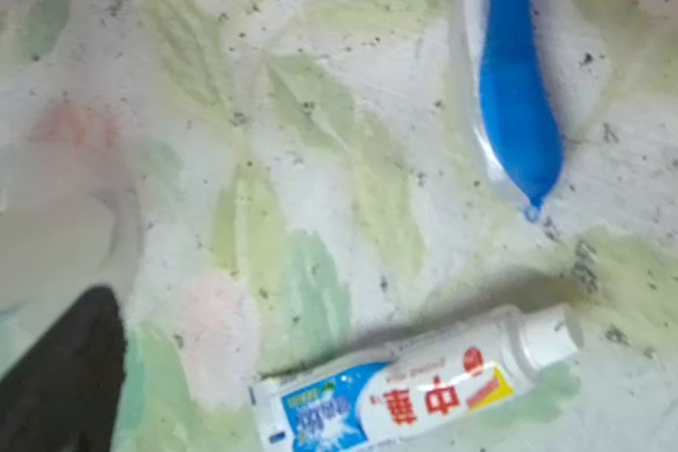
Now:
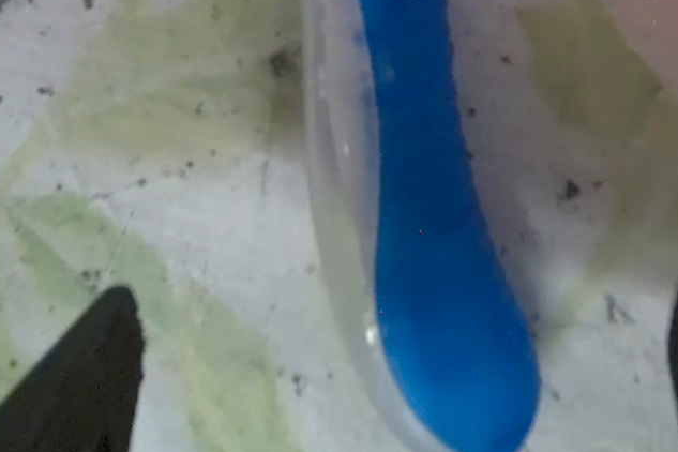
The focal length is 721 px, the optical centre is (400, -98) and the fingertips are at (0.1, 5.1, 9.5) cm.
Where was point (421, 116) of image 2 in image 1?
out of view
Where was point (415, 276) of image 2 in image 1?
[500, 81]
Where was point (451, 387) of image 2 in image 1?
[515, 147]
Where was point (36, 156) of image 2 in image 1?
[291, 32]
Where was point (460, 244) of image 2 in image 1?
[526, 68]
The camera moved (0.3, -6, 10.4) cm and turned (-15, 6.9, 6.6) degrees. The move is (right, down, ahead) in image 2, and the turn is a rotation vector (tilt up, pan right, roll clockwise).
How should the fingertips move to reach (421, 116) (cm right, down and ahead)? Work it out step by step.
In image 1: out of view, so can't triangulate
Estimated depth ≈ 10.1 cm
Right of the camera ≈ 0.3 cm
Down from the camera ≈ 2.8 cm
Offset = (right, down, depth) - fingertips = (0.3, 2.8, 10.1) - (0.1, 5.1, 9.5) = (0.2, -2.3, 0.6) cm
Between the fingers? no
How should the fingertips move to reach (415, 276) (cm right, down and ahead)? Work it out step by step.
In image 1: (500, 81)
Lens distortion: small
Without the rotation = (500, 81) rotated by (15, -6.9, -6.6) degrees = (419, -119)
Parallax in y = -119 - 276 = -395 px
Pixels from centre = -119 - (-98) = -21 px
Depth = (focal length * move down - pixels from centre * move ahead) / parallax = (721 * (-6) - (-21) * 10.4) / (-395) = (-4326 - (-218.4)) / (-395) = -4107.6 / (-395) = 10.4 cm
Right of the camera ≈ 0.2 cm
Down from the camera ≈ 5.0 cm
Offset = (right, down, depth) - fingertips = (0.2, 5.0, 10.4) - (0.1, 5.1, 9.5) = (0.1, -0.1, 0.9) cm
Between the fingers? maybe
